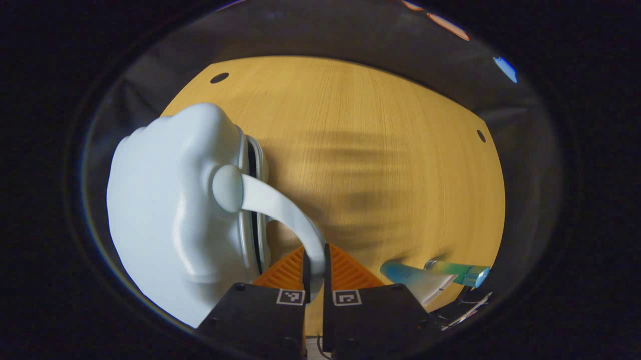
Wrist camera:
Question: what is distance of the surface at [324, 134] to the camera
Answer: 23.8 cm.

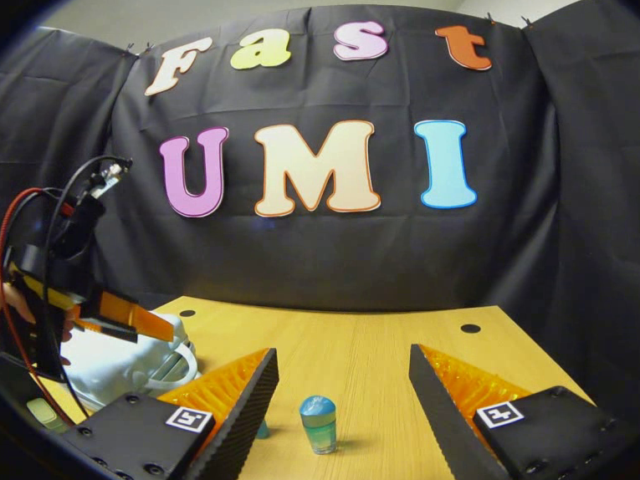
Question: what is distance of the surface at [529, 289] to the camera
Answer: 70.5 cm.

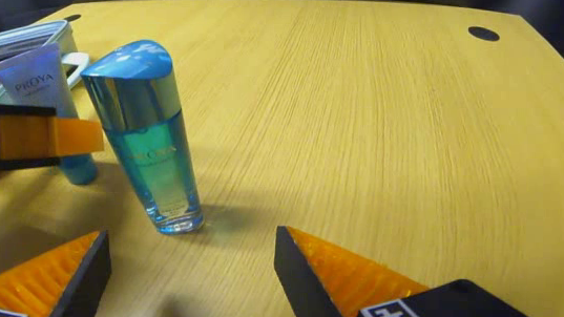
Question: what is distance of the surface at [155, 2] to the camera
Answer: 64.6 cm.

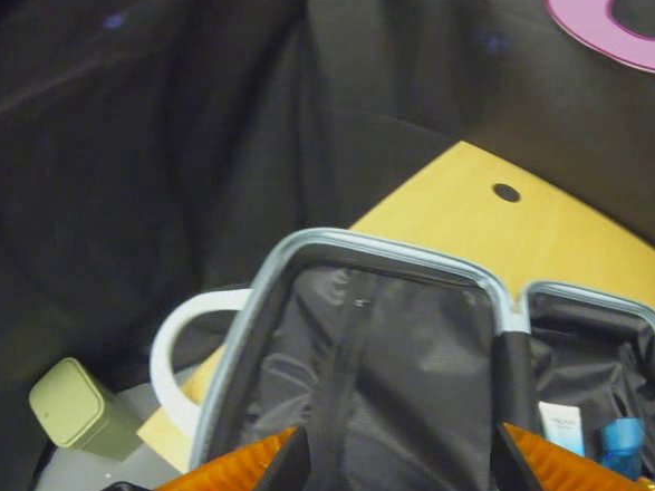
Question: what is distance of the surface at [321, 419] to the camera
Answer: 22.5 cm.

